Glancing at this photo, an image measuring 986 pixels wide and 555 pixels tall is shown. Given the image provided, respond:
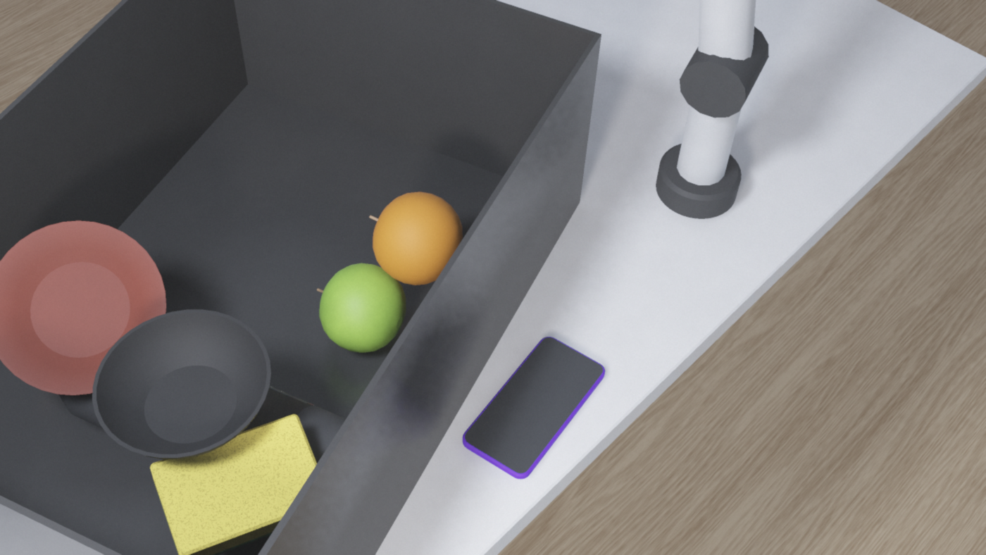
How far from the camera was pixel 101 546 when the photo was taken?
0.74 meters

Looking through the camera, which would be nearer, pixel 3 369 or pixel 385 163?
pixel 3 369

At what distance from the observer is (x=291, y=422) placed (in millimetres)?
918

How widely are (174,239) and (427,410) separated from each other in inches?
14.38

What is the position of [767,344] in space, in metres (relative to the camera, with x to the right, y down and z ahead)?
(0.513, 0.124, 2.253)

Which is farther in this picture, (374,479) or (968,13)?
(968,13)

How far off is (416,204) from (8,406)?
0.40m

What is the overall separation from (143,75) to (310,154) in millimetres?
197

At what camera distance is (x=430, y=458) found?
104.2 cm

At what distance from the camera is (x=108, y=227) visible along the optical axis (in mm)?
986

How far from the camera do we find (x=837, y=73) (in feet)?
4.52

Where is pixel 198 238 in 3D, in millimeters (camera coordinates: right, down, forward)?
(-290, -39, 1188)

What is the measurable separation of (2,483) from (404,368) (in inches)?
15.29

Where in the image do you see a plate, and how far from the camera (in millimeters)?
(72, 302), 990 millimeters

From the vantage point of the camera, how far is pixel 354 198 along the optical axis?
4.026 ft

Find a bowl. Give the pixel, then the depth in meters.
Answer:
[182, 384], 0.938 meters

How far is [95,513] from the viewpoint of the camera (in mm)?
997

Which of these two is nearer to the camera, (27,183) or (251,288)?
(27,183)

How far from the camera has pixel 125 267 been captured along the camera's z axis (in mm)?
994
